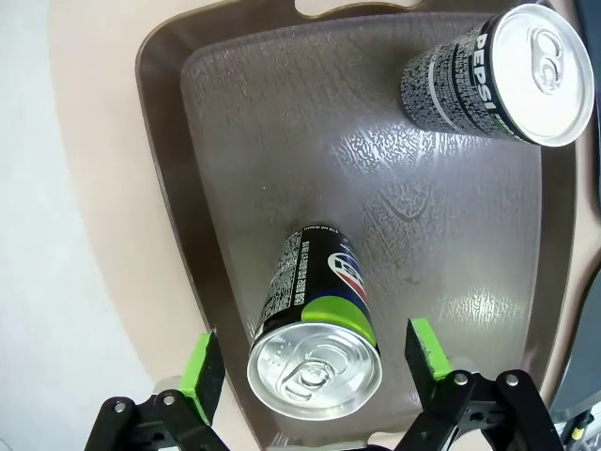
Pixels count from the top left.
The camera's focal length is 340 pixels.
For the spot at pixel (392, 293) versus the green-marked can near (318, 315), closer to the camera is the green-marked can near (318, 315).
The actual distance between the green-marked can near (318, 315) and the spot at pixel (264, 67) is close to 155mm.
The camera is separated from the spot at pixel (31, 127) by 204mm.
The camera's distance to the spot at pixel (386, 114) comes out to 204mm.
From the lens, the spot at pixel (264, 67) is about 196mm away.
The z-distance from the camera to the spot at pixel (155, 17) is 183mm.
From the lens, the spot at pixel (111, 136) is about 209mm away.
